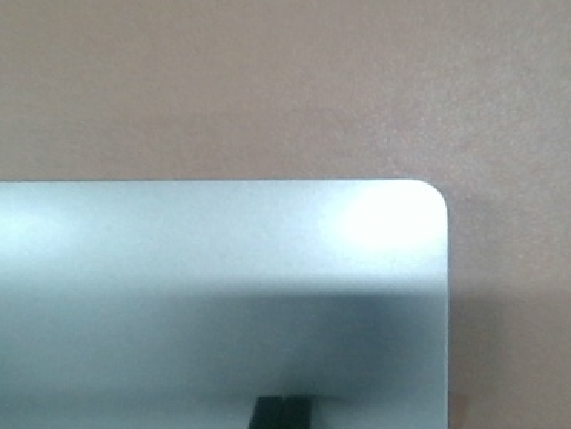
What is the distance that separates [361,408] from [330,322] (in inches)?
1.01

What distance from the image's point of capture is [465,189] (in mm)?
171

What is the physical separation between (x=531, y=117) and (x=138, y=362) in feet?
0.45

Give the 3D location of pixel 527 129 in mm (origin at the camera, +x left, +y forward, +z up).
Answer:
(-70, 168, 25)

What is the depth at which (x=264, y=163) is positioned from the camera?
0.18 metres

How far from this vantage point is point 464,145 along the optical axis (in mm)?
172

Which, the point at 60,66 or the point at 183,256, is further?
the point at 60,66

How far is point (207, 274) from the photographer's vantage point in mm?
176

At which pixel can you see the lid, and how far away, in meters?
[137, 294], 0.180 meters

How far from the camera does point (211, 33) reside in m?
0.19

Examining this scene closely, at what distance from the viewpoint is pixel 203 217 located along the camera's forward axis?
0.18 meters

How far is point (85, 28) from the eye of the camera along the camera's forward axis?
7.79 inches

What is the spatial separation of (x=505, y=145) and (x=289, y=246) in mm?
70

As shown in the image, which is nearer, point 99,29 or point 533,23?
point 533,23

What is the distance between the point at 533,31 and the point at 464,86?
2.6cm

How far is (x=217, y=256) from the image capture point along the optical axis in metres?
0.17

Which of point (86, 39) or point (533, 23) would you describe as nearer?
point (533, 23)

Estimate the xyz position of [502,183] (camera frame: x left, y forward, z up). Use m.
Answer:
(-0.063, 0.169, 0.009)
